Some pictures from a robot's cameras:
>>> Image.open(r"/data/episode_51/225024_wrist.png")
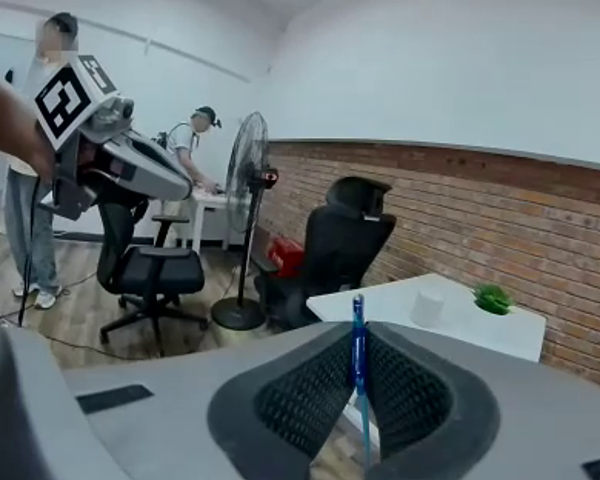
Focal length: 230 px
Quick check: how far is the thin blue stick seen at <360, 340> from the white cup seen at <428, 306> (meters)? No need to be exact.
They're about 0.6 m apart.
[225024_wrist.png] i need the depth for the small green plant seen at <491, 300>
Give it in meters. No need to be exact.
I'd estimate 0.5 m.
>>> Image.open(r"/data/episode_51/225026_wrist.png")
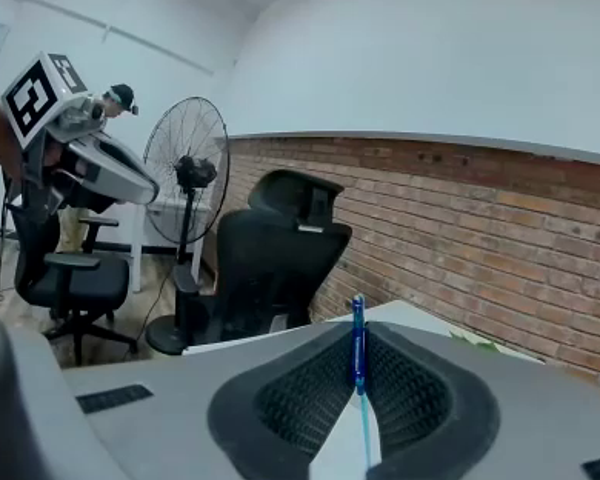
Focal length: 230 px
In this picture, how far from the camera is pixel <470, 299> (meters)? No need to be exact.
Looks like 0.7 m.
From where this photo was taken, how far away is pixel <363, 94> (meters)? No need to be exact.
Depth: 1.0 m.
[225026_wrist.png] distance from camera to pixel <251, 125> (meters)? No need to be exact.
I'd estimate 1.8 m.
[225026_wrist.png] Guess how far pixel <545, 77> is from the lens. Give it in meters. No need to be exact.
Roughly 0.4 m from the viewpoint.
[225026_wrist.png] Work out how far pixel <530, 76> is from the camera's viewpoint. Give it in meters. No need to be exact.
About 0.4 m.
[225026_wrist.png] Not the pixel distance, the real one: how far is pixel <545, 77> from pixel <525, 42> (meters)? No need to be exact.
They're about 0.2 m apart.
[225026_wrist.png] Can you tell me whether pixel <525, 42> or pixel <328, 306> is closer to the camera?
Pixel <525, 42>.
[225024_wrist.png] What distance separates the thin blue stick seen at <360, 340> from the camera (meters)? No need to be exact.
It's 0.1 m away.
